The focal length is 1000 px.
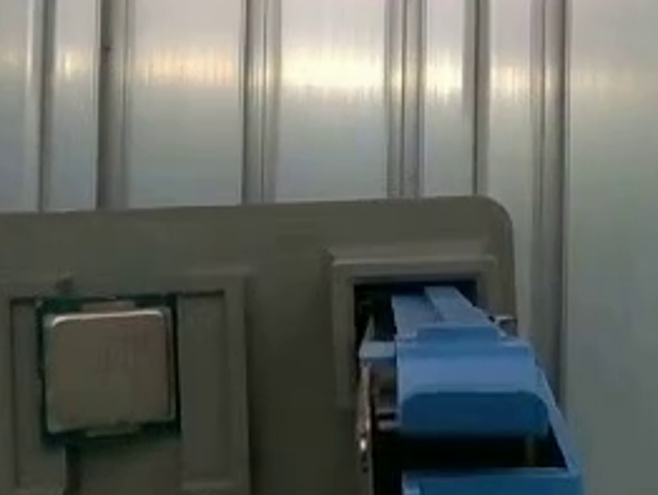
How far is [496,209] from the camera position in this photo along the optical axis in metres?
0.265

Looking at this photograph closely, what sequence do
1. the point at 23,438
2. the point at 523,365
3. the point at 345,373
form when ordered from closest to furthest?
the point at 523,365 → the point at 345,373 → the point at 23,438

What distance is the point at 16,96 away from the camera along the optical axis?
278 mm

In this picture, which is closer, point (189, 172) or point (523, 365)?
point (523, 365)

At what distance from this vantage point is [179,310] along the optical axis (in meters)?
0.262

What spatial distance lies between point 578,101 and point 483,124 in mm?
27

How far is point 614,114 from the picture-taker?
0.886ft

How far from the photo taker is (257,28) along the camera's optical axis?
0.276 metres

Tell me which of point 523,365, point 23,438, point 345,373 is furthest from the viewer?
point 23,438

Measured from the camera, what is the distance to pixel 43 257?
0.269m

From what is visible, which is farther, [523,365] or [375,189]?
[375,189]

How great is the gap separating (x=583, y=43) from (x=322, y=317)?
0.104 m

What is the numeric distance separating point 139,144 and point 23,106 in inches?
1.34

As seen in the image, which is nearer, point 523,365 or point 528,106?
point 523,365

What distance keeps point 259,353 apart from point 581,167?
0.330 ft

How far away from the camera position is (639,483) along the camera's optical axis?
273 mm

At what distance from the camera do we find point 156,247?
0.268 metres

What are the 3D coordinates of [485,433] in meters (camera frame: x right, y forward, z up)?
(0.019, 0.119, -0.022)

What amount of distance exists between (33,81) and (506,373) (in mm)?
196

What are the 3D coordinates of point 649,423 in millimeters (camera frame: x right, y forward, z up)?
(88, 272, -48)

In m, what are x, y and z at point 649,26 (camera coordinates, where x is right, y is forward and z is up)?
(0.089, 0.269, 0.061)

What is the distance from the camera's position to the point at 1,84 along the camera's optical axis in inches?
10.97

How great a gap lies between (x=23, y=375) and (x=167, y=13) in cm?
10.3
